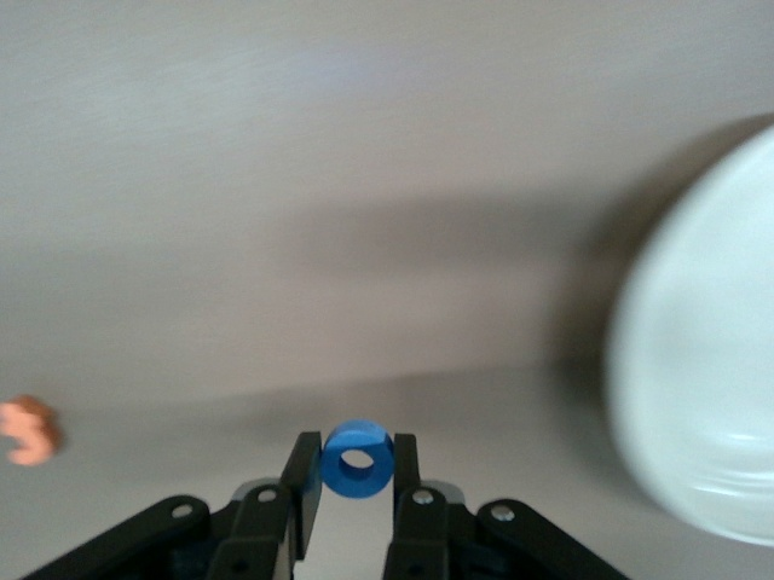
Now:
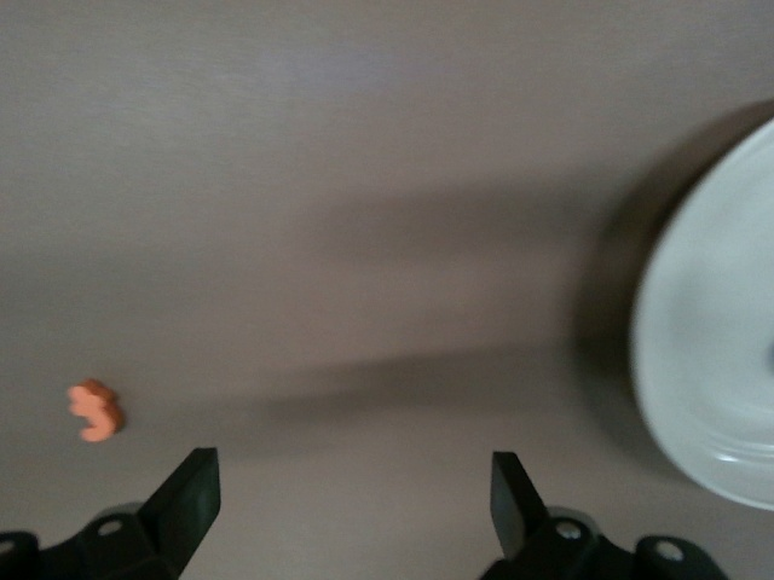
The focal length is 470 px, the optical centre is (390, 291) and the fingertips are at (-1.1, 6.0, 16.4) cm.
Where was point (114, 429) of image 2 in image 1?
[51, 451]
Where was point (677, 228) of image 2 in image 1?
[663, 246]
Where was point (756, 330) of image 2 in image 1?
[742, 356]
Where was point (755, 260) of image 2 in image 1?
[742, 282]
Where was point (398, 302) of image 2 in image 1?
[367, 318]
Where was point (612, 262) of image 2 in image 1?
[594, 280]
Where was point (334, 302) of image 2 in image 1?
[297, 316]
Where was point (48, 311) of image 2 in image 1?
out of view
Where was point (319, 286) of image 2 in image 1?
[282, 299]
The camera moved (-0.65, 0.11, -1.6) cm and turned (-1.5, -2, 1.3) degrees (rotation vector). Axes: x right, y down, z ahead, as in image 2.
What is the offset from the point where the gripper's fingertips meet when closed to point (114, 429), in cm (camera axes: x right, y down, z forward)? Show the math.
In image 1: (51, 451)
Lens distortion: small
Without the rotation = (51, 451) rotated by (1.5, 2, -1.3) degrees = (81, 441)
Parallax in x = 81 − 114 = -33 px
Pixels from centre = 81 − 390 = -309 px
Depth = (focal length × move right − pixels from centre × move ahead) ÷ parallax = (470 × (-0.65) − (-309) × (-1.6)) ÷ (-33) = (-305.5 − 494.4) ÷ (-33) = -799.9 ÷ (-33) = 24.2 cm
Right of the camera ≈ -14.4 cm
Down from the camera ≈ 7.2 cm
Offset = (right, down, depth) − fingertips = (-14.4, 7.2, 24.2) − (-1.1, 6.0, 16.4) = (-13.3, 1.2, 7.8) cm
Between the fingers? no
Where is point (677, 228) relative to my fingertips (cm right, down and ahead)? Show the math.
In image 1: (663, 246)
Lens distortion: small, but the point shifts too little to triangulate reliably
Estimated depth ≈ 18.7 cm
Right of the camera ≈ 11.6 cm
Down from the camera ≈ -2.5 cm
Offset = (right, down, depth) − fingertips = (11.6, -2.5, 18.7) − (-1.1, 6.0, 16.4) = (12.7, -8.5, 2.3) cm
Between the fingers? no
